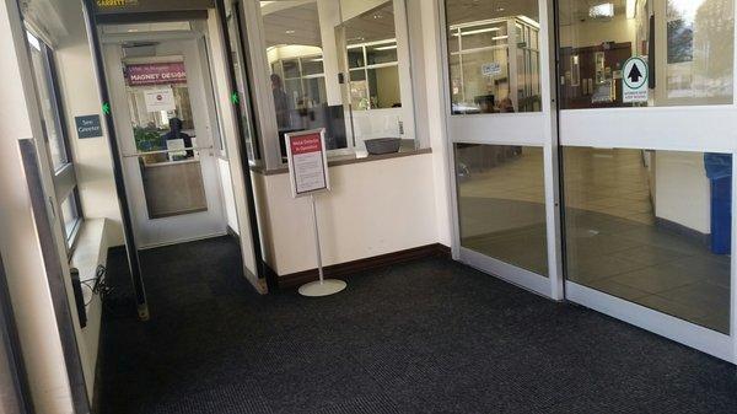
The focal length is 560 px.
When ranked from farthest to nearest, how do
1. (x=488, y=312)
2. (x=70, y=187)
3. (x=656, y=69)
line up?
(x=70, y=187) > (x=488, y=312) > (x=656, y=69)

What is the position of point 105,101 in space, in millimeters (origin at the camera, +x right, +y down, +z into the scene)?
(-1691, -678, 3619)

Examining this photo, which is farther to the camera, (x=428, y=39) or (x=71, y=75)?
(x=71, y=75)

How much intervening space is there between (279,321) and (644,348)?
2.24 m

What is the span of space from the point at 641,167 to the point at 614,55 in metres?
0.64

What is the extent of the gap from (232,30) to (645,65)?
2972 millimetres

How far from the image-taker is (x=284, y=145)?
4566mm

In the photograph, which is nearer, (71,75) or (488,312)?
(488,312)

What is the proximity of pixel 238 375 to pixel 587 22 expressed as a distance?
2.79 meters

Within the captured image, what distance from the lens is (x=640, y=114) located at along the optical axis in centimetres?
296

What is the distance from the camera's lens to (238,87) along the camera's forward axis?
438 centimetres

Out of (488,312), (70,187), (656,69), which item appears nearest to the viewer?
(656,69)

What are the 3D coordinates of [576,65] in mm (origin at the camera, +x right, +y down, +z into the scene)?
(1233, -836, 3338)

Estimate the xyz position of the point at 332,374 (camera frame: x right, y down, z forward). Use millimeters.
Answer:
(-195, 900, 3037)

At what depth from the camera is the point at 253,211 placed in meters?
4.38

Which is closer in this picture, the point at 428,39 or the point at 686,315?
the point at 686,315

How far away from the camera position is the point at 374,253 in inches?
190

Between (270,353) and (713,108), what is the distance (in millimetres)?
2655

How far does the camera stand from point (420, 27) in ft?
15.2

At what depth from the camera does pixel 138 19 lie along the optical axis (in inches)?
166

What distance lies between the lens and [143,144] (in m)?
6.20

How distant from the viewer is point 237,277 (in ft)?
16.2

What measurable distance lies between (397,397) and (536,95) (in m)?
2.10
